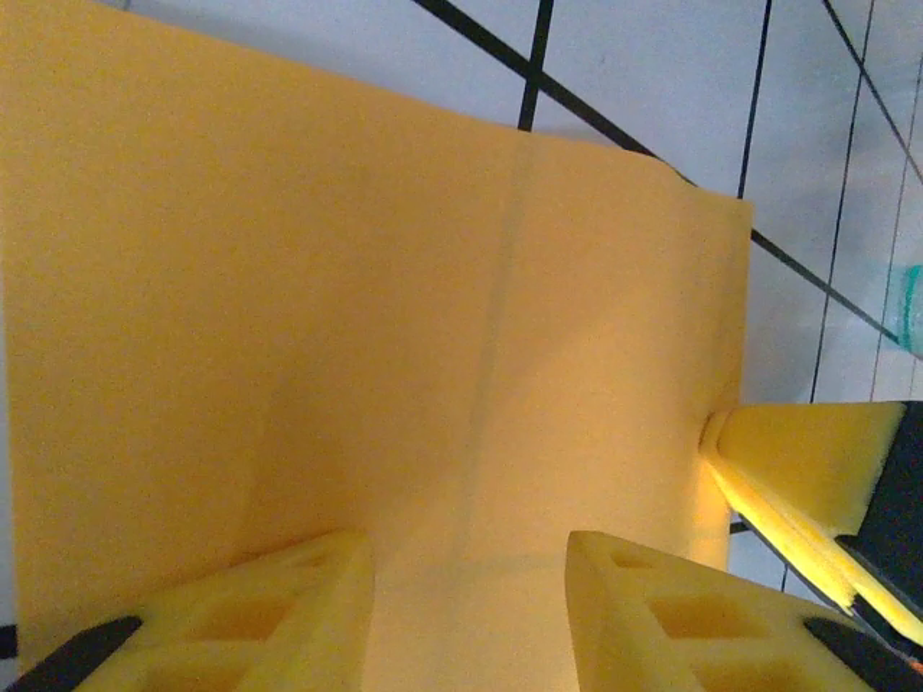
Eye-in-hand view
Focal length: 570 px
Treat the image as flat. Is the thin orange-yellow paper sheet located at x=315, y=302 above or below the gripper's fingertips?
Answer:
above
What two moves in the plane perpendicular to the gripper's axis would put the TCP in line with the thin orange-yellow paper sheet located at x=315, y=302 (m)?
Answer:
left: 0.023 meters, up: 0.040 meters
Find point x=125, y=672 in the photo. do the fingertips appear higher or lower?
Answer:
higher
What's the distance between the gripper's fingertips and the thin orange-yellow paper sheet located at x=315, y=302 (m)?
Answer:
0.048 meters
